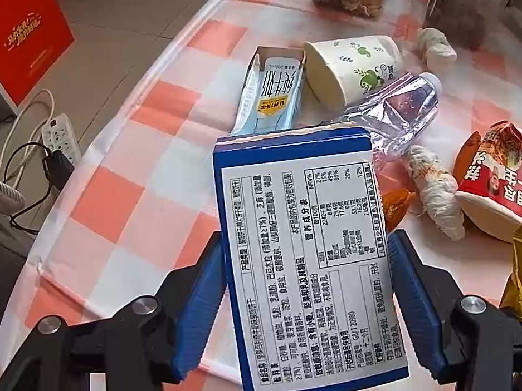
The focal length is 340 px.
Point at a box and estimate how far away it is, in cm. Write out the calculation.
Pixel: (311, 264)
Endpoints: (226, 275), (387, 250)
Apparent size = √((387 − 226)² + (275 − 250)²) = 163 px
Actual size ≈ 5.5 cm
Distance = focal length × actual size / apparent size = 340 × 5.5 / 163 = 11.5 cm
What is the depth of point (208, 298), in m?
0.092
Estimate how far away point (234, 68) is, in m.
0.355
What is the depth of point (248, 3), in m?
0.420
